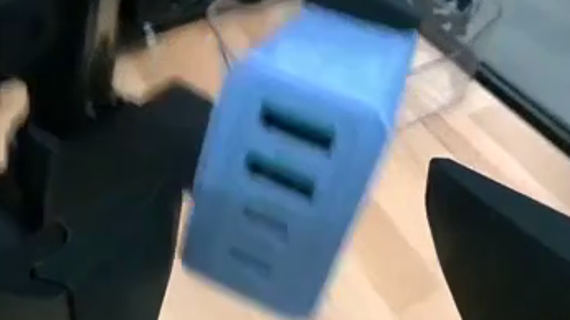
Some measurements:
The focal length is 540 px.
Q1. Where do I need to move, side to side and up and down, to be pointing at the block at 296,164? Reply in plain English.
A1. 3 mm to the left and 15 mm up to line up with the block at 296,164.

